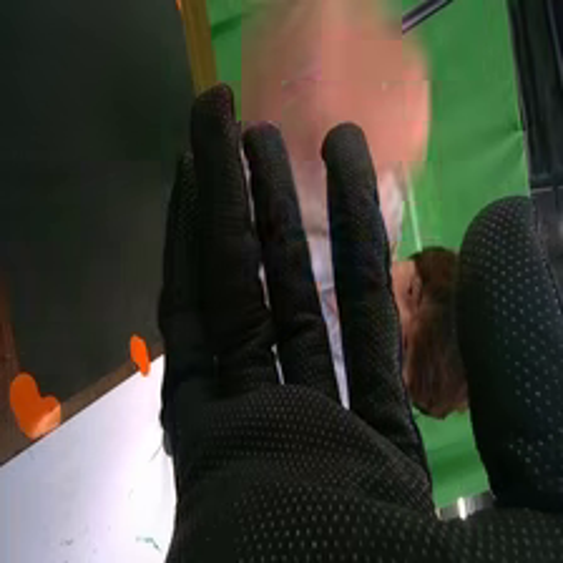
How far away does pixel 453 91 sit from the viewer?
3.878ft

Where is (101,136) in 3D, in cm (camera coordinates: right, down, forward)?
(-14.0, -6.2, 21.6)

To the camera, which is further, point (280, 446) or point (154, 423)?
point (154, 423)

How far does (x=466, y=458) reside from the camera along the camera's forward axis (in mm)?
1169

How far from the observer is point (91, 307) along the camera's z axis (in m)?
0.184

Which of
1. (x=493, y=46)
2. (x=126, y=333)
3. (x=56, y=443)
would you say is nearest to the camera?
(x=56, y=443)

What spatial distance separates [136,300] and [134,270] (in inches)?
0.57

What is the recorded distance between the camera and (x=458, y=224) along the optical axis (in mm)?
1248

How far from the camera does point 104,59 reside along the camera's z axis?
232mm

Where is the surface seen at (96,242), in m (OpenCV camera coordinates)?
(-0.130, -0.014, 0.196)

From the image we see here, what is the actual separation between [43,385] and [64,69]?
0.407 ft

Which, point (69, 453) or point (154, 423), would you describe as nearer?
point (69, 453)

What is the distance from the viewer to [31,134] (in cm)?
16.5

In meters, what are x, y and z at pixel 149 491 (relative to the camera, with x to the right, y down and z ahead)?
(-0.097, 0.086, 0.202)

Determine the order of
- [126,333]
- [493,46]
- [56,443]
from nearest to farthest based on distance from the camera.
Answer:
1. [56,443]
2. [126,333]
3. [493,46]

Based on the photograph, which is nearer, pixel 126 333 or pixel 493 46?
pixel 126 333

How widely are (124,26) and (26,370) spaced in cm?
20.2

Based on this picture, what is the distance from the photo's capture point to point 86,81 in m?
0.210

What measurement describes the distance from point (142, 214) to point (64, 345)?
9.7cm

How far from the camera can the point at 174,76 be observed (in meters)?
0.340

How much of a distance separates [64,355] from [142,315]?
0.212 ft

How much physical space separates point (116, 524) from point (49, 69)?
170 mm

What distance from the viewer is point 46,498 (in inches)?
5.61
